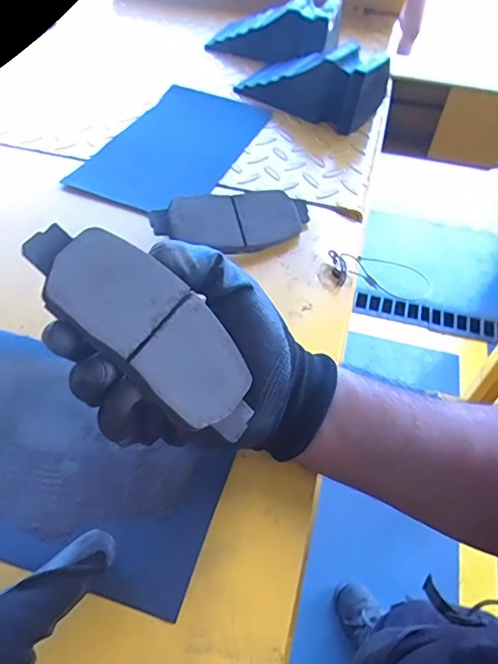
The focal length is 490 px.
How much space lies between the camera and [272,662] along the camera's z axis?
25.6 centimetres

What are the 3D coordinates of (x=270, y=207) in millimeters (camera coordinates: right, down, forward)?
(19, -114, 449)

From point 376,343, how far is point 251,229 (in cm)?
157.4

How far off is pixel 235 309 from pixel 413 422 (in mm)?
131

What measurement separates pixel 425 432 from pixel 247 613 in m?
0.146

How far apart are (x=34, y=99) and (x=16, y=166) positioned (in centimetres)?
15.3

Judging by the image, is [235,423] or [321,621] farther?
[321,621]

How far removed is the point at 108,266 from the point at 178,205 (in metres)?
0.192

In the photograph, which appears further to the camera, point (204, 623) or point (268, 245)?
point (268, 245)

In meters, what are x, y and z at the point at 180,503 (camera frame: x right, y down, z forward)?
(-0.042, 0.105, 0.298)

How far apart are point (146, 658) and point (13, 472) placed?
0.135m

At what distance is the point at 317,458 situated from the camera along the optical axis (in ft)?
0.998

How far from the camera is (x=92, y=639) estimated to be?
0.253 meters

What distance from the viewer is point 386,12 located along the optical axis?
827mm

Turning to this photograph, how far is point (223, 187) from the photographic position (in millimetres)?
502

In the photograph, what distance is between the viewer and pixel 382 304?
2027 millimetres

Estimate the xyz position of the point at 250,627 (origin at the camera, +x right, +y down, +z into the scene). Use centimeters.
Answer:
(0.1, 15.8, 26.2)

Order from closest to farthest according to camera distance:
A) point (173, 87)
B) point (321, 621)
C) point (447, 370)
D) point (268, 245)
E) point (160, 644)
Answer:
point (160, 644), point (268, 245), point (173, 87), point (321, 621), point (447, 370)

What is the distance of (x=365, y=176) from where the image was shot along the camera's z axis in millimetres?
520

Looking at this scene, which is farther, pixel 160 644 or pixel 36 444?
pixel 36 444

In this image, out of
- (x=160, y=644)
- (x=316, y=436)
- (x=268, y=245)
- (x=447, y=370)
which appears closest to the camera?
(x=160, y=644)

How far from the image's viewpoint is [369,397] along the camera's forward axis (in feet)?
0.997

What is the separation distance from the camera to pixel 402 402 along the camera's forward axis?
309 mm
